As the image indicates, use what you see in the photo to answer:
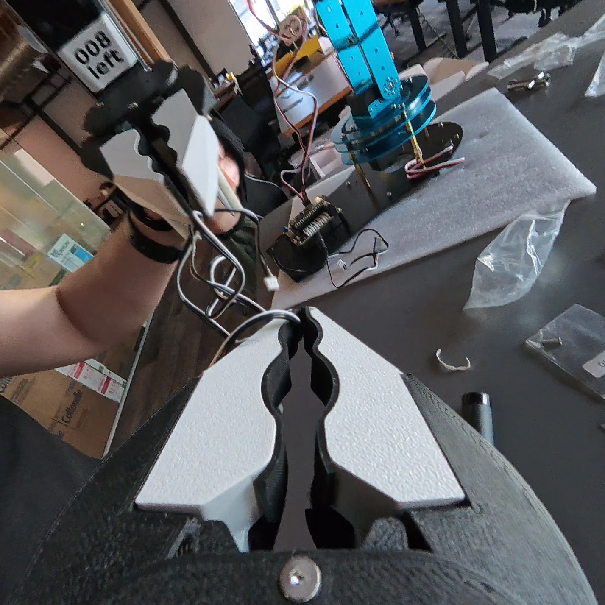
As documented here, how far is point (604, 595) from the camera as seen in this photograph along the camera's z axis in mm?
126

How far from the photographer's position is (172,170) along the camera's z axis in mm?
217

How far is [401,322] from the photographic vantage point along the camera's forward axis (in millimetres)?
290

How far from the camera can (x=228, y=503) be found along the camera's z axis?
0.061 m

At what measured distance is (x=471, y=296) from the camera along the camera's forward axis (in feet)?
0.868

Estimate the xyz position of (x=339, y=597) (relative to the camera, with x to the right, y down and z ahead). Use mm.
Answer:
(5, 42, 43)

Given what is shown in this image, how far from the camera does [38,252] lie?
2.864 m

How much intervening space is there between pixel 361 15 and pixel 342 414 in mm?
417

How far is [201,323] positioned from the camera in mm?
2875

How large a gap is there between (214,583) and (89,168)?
0.761 feet

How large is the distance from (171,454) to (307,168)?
5.390 ft

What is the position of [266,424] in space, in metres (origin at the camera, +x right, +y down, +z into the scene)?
(-0.009, 0.029, 0.078)

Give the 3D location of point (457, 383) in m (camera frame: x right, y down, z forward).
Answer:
(0.106, 0.057, 0.226)

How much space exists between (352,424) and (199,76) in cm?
23.1

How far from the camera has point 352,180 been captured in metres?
0.513

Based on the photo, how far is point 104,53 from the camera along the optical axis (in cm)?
24.1
